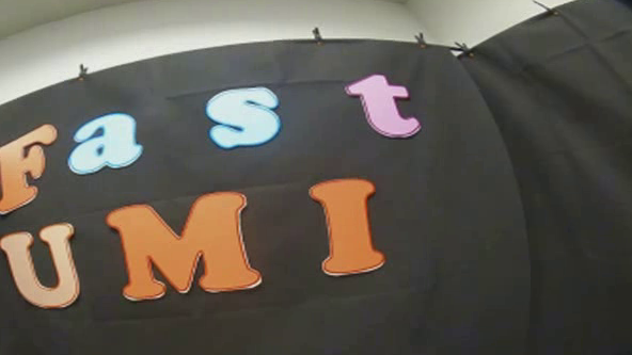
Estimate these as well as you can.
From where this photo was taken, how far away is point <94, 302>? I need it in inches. 28.9
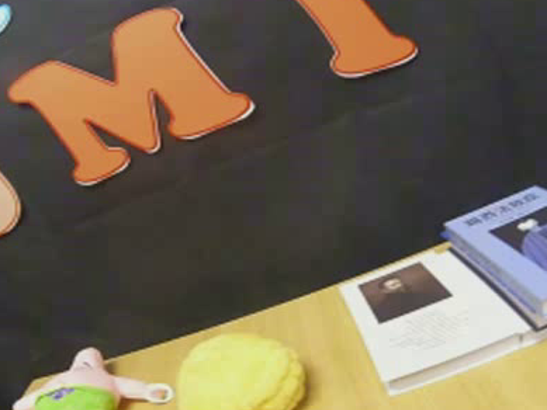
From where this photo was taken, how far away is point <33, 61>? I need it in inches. 29.0
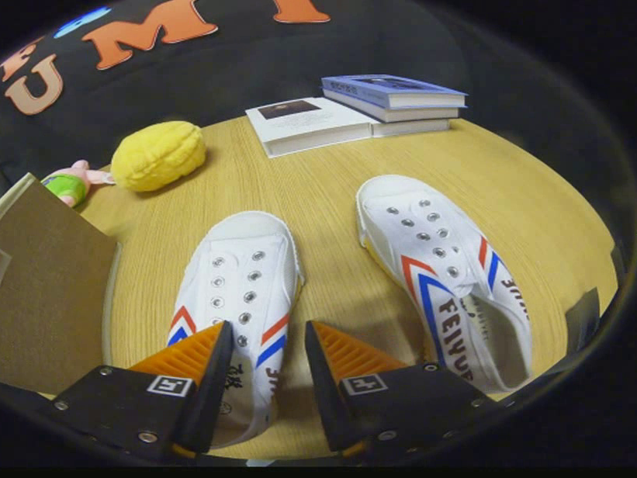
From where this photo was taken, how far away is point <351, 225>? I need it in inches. 9.7
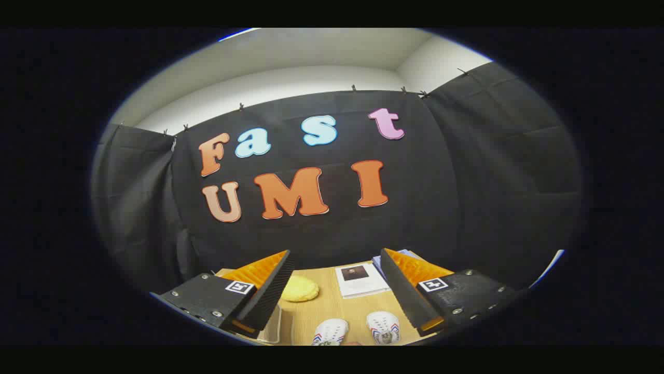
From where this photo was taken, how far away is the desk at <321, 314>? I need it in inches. 18.8
